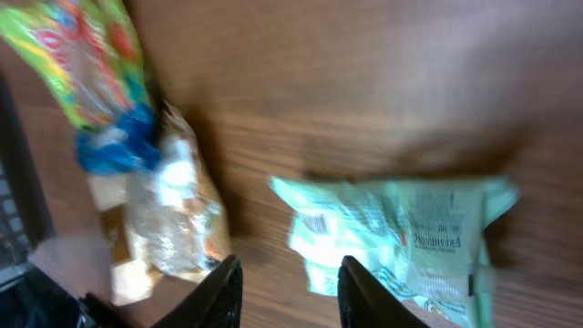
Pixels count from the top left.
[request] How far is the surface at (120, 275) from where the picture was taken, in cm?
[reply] About 33.2 cm
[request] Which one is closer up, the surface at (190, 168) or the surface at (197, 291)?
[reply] The surface at (197, 291)
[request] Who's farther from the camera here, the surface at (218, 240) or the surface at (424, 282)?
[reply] The surface at (218, 240)
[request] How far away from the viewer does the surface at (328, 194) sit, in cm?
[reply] About 16.4 cm
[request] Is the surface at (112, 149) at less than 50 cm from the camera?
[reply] Yes
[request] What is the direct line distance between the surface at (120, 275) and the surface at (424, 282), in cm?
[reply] About 32.8 cm
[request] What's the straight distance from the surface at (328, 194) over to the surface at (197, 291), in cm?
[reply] About 10.5 cm
